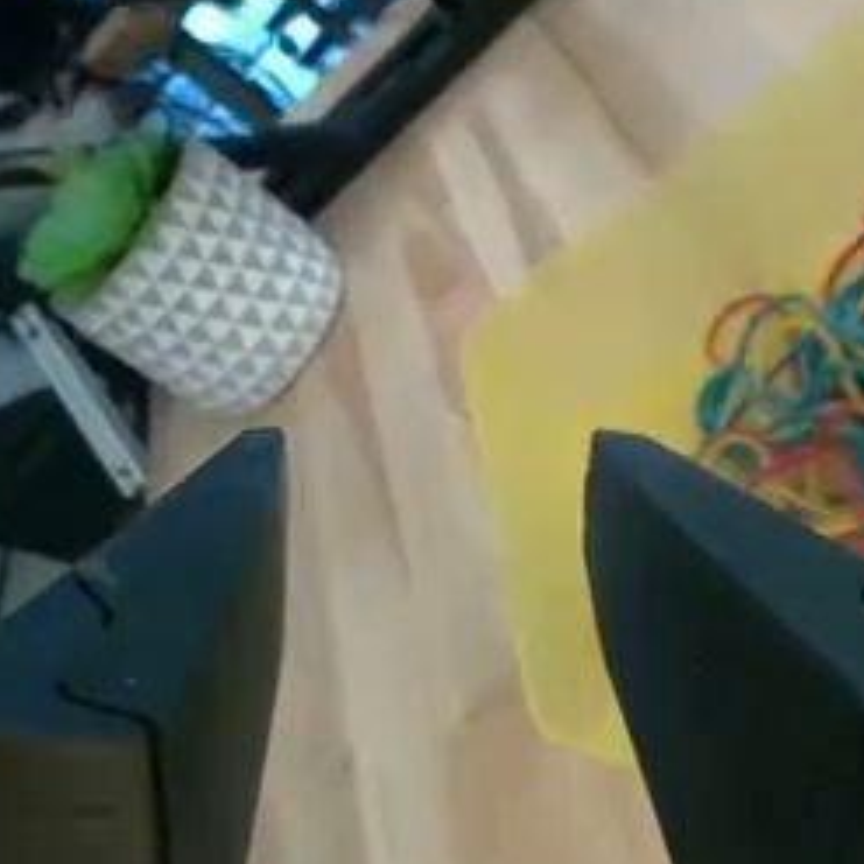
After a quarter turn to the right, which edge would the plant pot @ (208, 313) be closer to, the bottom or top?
Top.
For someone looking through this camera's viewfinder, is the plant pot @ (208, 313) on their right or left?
Left.
